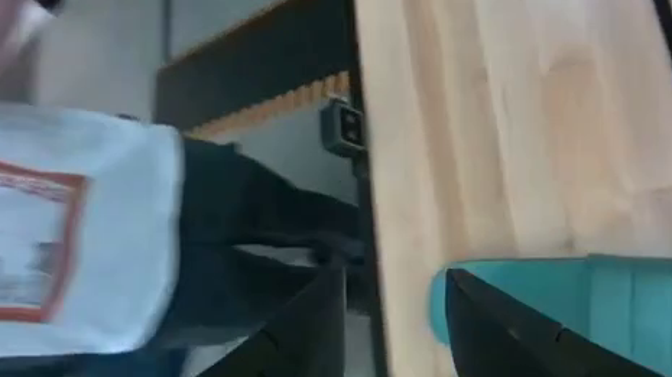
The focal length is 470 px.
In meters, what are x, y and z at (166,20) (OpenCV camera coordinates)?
(-0.866, -0.861, 2.496)

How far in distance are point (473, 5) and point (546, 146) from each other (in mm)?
169

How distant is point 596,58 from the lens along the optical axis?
0.384 metres

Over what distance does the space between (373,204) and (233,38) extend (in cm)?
182.5

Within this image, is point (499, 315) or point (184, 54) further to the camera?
point (184, 54)

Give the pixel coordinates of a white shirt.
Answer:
(32,224)

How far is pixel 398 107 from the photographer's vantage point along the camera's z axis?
500 mm

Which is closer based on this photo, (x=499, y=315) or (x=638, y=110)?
(x=499, y=315)

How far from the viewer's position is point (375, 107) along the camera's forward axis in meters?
0.519

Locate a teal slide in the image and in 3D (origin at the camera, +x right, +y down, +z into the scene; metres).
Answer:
(625,327), at (0.187, 0.089, 0.288)

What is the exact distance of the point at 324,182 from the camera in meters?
1.608

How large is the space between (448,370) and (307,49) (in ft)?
5.199

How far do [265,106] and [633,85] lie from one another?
162.8cm

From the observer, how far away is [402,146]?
48.8 centimetres

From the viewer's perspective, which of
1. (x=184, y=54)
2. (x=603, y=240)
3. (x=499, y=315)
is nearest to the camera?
(x=499, y=315)

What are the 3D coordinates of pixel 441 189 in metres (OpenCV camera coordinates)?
(0.103, 0.002, 0.451)

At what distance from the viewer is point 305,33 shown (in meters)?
1.842

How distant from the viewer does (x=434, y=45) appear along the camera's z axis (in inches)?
19.17

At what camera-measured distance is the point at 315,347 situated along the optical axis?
0.222 ft
